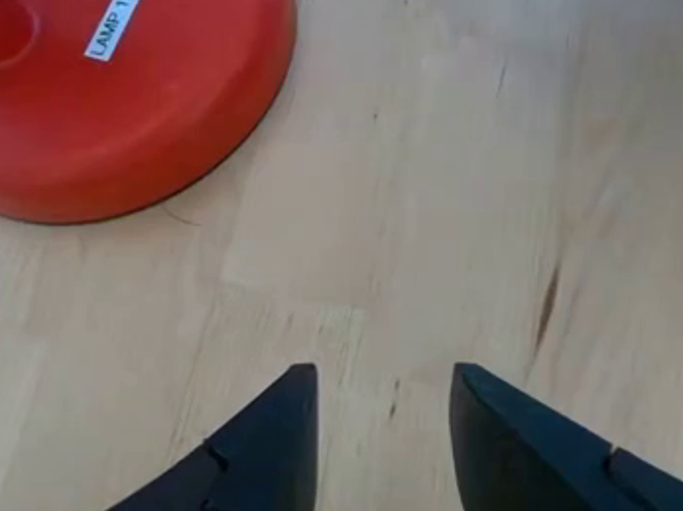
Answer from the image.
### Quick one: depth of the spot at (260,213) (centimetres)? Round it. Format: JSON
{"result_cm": 20}

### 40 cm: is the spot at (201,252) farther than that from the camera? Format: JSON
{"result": false}

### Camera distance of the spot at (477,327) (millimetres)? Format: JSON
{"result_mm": 183}

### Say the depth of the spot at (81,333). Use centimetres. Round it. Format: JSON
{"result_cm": 19}

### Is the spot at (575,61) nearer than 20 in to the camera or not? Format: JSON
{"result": true}

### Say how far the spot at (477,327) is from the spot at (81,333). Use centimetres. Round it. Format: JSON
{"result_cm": 12}

